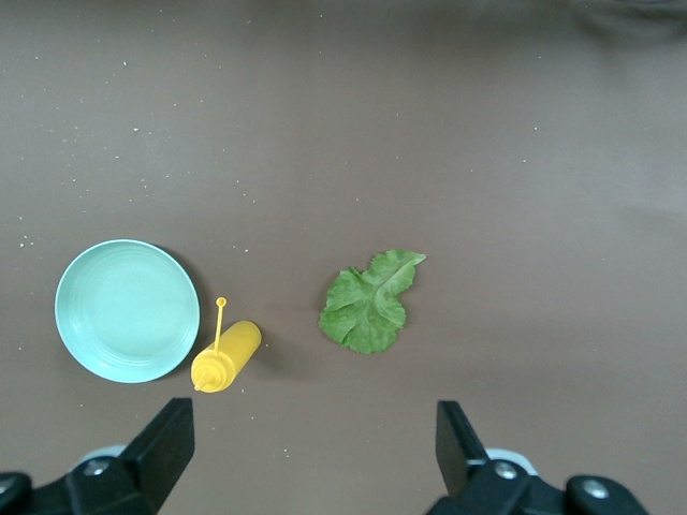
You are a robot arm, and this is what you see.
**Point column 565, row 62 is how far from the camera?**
~21.8 in

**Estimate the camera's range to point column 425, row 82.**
~21.9 in

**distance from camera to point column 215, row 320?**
~23.1 in

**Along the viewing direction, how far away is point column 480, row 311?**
~22.9 in

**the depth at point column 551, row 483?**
~23.6 in

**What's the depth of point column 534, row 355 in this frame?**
~23.1 in

